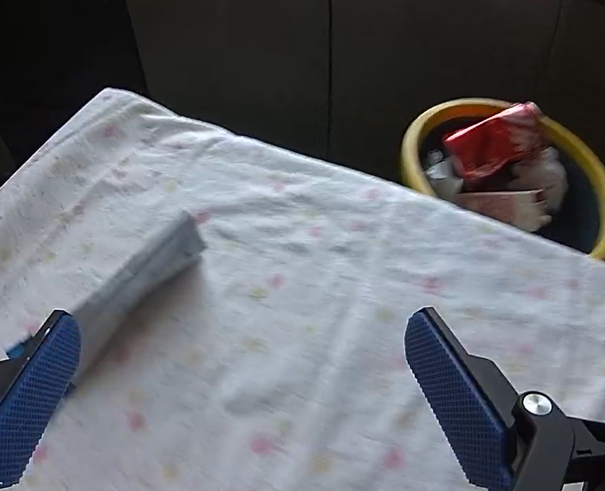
Prompt: Let me check the distance from the spot at (341,285) to the spot at (101,216). (Unit: centimeters) Leave out the unit.
Response: 16.0

Prompt: What's the depth to the spot at (341,285)? (Unit: centimeters) Leave out the unit.
Response: 22.8

Prompt: How far away from the viewer does the spot at (285,53) sit? (Unit: centimeters) Leave out the unit.
Response: 71.3

